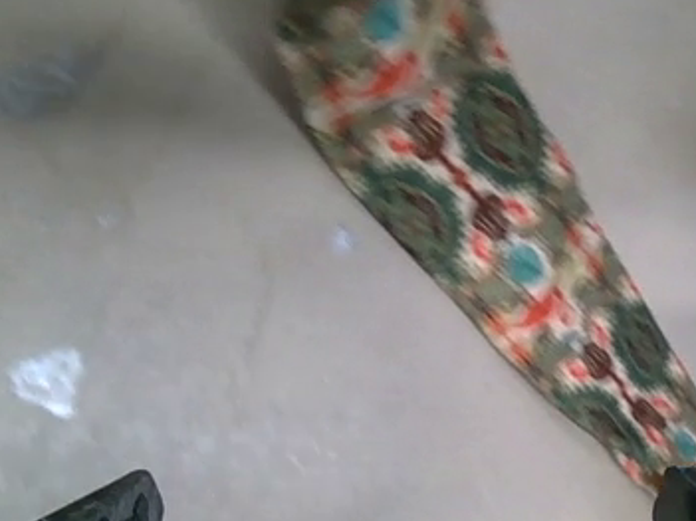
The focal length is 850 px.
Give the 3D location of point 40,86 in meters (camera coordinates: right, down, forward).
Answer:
(-0.068, -0.039, 0.208)

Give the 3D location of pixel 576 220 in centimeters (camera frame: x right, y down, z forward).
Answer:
(7.8, -1.4, 28.5)

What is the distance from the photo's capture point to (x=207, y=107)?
22.6cm

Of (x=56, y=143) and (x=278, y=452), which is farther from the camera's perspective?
(x=278, y=452)

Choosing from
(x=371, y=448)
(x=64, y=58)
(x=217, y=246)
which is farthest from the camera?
(x=371, y=448)

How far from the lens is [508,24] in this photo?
0.861 feet

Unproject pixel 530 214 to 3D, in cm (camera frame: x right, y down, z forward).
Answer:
(5.9, -1.5, 27.3)

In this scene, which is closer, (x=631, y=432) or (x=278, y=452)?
(x=278, y=452)

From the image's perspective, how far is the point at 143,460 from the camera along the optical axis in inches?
9.19

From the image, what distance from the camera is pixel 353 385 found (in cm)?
26.0

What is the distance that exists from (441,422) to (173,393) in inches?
3.57

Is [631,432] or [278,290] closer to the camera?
[278,290]

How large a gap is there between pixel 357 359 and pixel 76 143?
9.9 centimetres

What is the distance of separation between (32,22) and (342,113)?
0.237 ft

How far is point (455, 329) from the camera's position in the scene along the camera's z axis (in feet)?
0.899

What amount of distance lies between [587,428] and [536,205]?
0.089 metres

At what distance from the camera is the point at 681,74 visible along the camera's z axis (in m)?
0.301

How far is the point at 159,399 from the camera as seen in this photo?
23.3cm

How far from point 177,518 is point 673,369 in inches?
7.70

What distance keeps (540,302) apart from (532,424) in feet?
0.155

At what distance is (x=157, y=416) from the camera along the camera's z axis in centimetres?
23.3

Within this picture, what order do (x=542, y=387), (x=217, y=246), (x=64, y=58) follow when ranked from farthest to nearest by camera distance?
(x=542, y=387)
(x=217, y=246)
(x=64, y=58)

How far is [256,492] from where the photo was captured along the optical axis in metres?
0.251
